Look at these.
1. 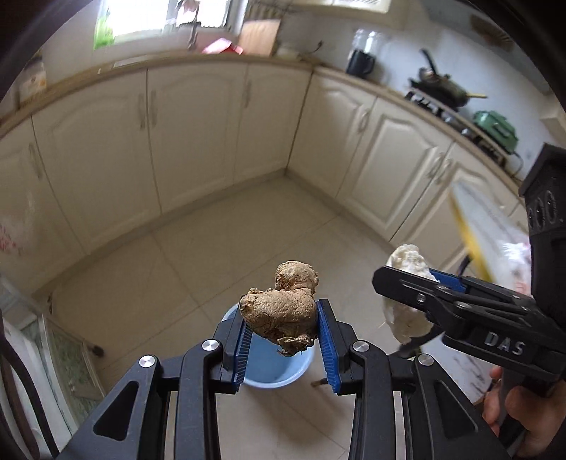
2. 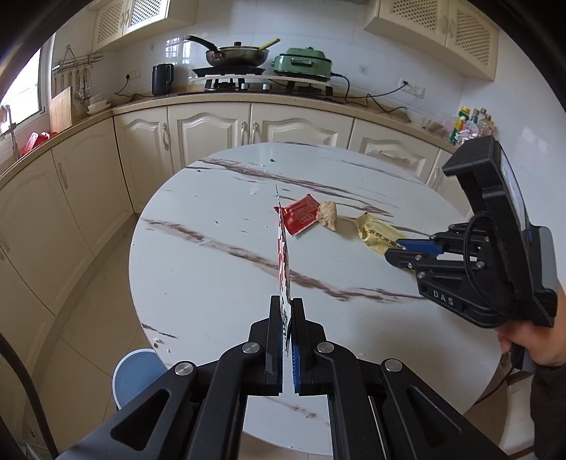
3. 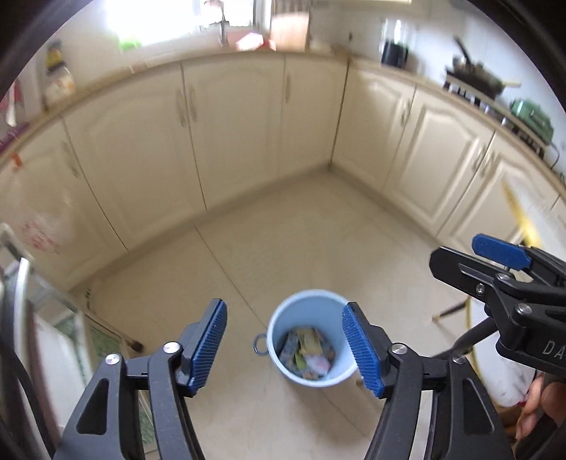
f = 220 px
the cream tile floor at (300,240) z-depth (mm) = 1087
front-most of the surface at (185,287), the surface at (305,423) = surface at (305,423)
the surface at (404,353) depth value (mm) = 72
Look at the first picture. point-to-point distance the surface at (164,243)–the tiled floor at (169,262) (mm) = 117
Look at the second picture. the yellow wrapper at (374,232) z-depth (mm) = 240
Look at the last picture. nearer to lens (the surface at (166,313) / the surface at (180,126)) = surface at (180,126)
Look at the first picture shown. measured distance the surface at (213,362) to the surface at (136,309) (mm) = 933
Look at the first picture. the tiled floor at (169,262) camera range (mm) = 932
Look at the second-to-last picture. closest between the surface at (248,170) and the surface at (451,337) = surface at (451,337)
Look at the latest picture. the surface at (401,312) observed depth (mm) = 860
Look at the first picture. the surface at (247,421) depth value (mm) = 603
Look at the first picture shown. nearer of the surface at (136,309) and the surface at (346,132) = surface at (136,309)
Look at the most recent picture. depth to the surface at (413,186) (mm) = 1069
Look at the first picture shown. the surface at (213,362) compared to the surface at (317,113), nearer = surface at (213,362)
